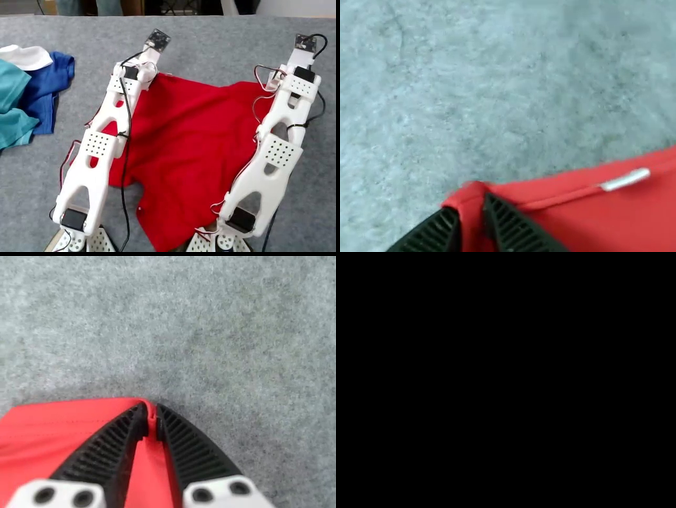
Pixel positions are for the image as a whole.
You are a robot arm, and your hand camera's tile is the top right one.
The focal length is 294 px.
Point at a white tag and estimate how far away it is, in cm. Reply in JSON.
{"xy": [626, 178], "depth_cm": 10.0}
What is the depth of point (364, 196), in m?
0.123
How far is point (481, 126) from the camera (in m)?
0.117
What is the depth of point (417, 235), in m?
0.098
